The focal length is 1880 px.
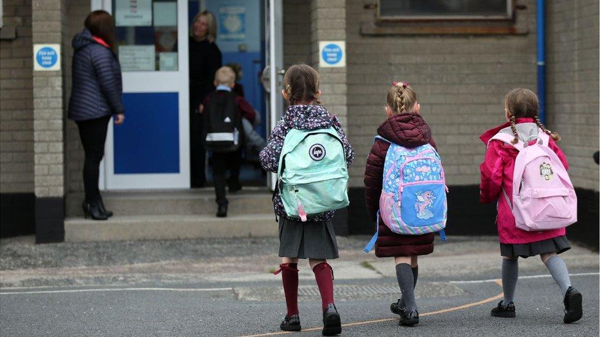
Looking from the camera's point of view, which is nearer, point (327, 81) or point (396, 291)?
point (396, 291)

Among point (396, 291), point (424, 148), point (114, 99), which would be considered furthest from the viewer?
point (114, 99)

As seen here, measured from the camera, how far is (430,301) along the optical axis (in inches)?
560

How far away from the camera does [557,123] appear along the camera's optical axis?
2116 centimetres

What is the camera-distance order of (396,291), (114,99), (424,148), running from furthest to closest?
(114,99) > (396,291) > (424,148)

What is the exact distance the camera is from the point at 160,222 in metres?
19.5

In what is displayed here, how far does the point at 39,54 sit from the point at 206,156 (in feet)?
14.1

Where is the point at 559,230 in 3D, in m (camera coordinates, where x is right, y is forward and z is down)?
(1.69, 12.26, 0.41)

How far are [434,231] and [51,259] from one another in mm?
7213

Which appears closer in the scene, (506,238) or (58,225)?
(506,238)

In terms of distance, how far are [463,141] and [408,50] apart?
1232mm

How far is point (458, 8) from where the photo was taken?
837 inches

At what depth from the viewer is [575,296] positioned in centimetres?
1173

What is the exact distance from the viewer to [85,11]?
20.7 meters

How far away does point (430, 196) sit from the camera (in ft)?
38.1

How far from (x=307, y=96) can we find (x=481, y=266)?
6.59m

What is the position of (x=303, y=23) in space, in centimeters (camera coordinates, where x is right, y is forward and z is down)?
(4, 2133, -165)

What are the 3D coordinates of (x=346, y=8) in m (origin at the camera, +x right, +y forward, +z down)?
(0.52, 20.91, -1.78)

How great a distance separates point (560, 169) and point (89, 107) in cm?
791

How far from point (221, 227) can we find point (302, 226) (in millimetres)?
8351

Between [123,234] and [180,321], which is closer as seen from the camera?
[180,321]

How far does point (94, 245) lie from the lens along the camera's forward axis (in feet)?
62.6

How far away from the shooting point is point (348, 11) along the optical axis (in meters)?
20.9
